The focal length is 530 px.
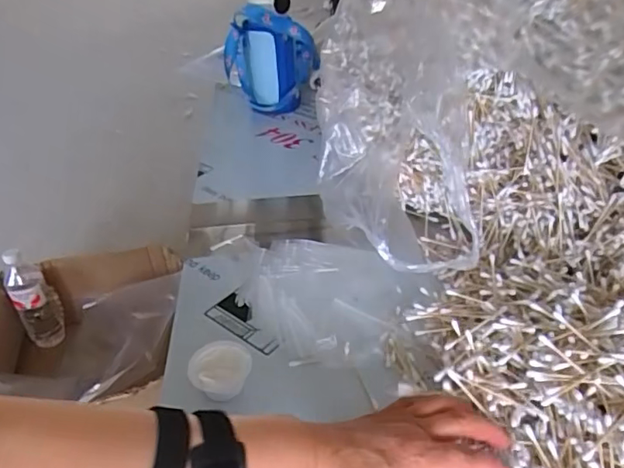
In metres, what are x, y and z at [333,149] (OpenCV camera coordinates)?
(0.026, -0.100, 0.633)

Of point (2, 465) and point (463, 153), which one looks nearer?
point (2, 465)

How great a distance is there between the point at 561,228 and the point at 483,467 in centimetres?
28.6

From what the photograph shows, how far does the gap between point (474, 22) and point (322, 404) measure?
416 mm

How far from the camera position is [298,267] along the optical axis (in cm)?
58.2

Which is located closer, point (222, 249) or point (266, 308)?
point (266, 308)

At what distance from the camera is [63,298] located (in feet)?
3.767

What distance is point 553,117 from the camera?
560 millimetres

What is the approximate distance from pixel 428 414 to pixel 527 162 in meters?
0.314

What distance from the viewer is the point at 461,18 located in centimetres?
55.2

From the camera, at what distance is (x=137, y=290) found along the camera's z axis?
1133 mm

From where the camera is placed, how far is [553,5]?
0.522 m

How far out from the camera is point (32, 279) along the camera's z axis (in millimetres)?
1069

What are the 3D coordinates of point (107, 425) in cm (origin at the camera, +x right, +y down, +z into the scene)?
(-11.5, 10.8, 30.5)

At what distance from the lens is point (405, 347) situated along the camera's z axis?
1.663 feet

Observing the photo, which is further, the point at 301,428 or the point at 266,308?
the point at 266,308

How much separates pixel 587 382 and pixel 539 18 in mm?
360

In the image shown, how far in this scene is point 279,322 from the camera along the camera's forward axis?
1.766 ft

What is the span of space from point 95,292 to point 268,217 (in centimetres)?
61.9

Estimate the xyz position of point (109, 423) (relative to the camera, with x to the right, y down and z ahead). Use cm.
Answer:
(-11.5, 10.7, 30.6)

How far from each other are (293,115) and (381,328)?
53.2 cm

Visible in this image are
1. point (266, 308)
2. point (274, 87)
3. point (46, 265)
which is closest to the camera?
point (266, 308)

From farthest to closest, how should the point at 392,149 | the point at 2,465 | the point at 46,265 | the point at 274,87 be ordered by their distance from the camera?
the point at 46,265 > the point at 274,87 > the point at 392,149 > the point at 2,465
